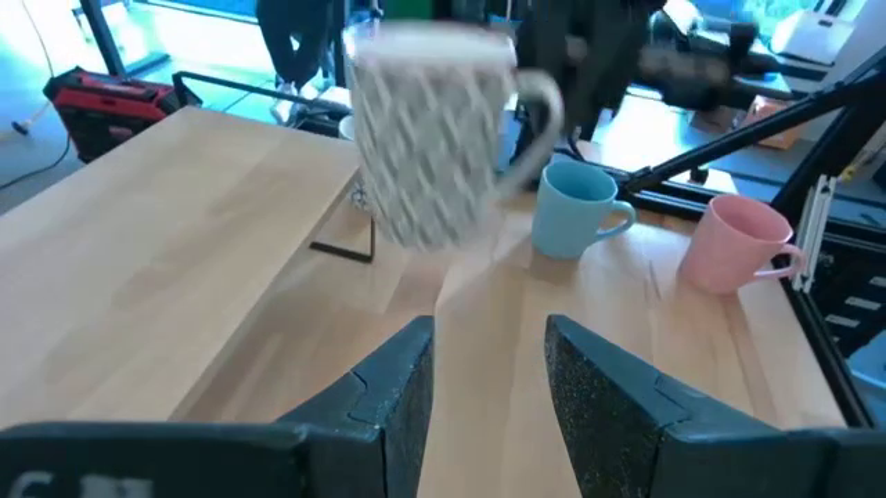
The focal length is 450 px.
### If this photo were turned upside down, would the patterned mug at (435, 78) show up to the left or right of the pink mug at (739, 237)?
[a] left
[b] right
[b] right

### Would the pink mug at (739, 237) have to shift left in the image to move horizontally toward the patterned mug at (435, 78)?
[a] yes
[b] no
[a] yes

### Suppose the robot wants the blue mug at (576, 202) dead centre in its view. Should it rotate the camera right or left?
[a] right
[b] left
[a] right

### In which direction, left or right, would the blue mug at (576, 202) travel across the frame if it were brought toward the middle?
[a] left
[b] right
[a] left

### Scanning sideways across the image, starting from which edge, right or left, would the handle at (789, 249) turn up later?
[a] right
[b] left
[b] left

